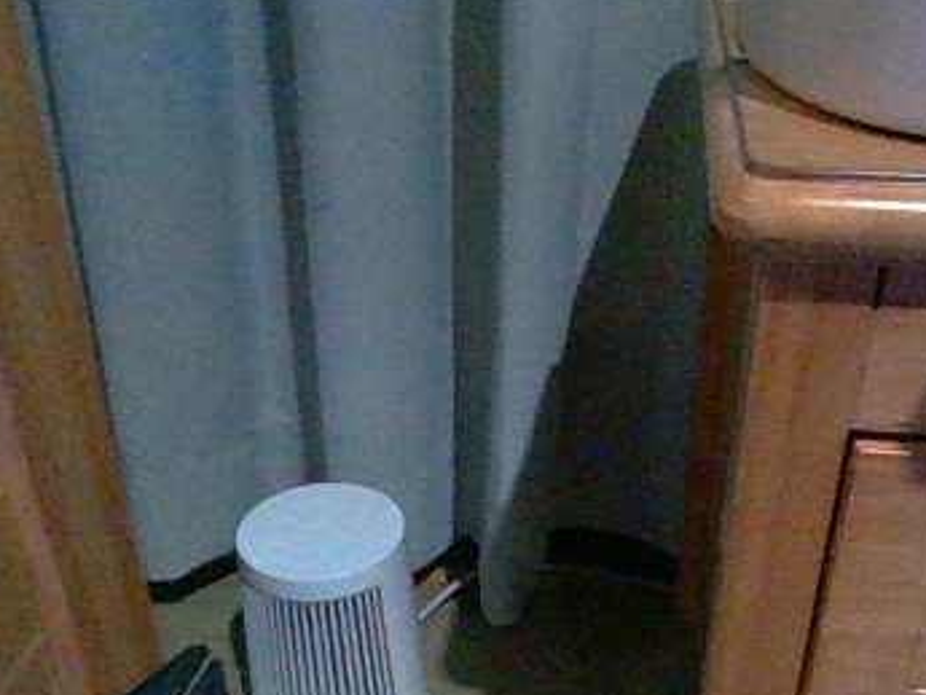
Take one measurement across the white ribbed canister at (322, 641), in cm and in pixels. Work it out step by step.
Actual size ≈ 12.1 cm
Edge pixels: (248, 652), (418, 627)
Size in pixels = √((418 - 248)² + (652 - 627)²) = 172 px
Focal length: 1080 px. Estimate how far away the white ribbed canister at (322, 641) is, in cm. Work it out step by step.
Distance from the camera = focal length · actual size / size in pixels = 1080 · 12.1 / 172 = 76.0 cm
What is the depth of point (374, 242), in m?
0.751
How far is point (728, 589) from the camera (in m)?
0.420
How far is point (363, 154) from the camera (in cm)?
71.6
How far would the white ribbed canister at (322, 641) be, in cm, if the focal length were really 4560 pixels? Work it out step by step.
Distance from the camera = focal length · actual size / size in pixels = 4560 · 12.1 / 172 = 320.8 cm
